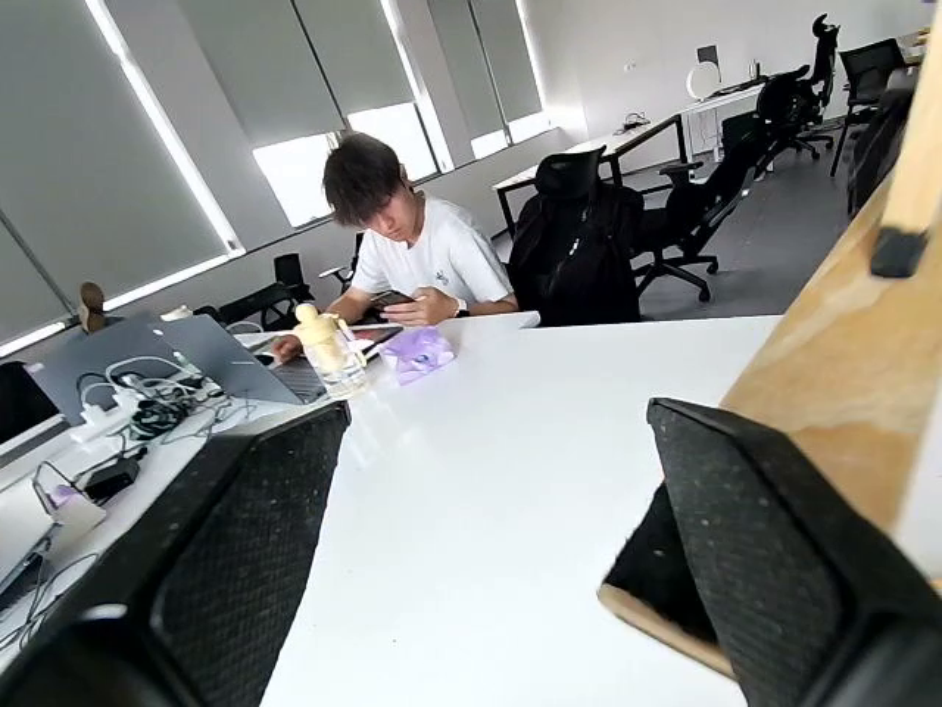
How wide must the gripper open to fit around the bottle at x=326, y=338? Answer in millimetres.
Around 83 mm, I'd say.

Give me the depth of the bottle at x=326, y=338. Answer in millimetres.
It's 772 mm away.

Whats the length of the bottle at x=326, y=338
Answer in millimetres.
Somewhere around 175 mm.

